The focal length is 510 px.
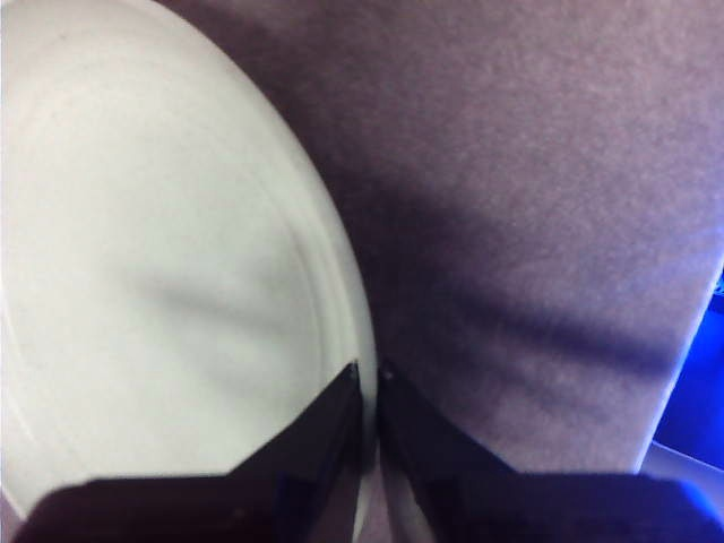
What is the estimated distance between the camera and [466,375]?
14.5 centimetres

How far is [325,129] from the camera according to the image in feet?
0.494

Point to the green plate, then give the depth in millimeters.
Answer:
[148,273], 170 millimeters

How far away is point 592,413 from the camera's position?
134 millimetres

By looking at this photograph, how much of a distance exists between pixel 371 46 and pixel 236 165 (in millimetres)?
50

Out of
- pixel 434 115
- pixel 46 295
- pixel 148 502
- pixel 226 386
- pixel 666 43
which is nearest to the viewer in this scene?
pixel 148 502

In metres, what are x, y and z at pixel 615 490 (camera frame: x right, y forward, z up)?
(0.026, 0.055, -0.023)

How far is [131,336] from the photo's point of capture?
0.587ft

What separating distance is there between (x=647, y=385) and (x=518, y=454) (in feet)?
0.127

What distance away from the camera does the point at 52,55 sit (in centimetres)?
15.5

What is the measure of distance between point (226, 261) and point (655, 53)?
0.412 feet

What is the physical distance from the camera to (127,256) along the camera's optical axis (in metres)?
0.171

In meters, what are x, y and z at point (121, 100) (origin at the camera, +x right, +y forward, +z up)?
(-0.074, 0.155, 0.052)

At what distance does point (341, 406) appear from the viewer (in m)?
0.102

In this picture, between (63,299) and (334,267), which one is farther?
(63,299)

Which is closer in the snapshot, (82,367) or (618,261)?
(618,261)

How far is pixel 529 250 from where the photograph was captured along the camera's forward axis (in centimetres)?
13.5

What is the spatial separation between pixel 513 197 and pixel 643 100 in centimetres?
3.7
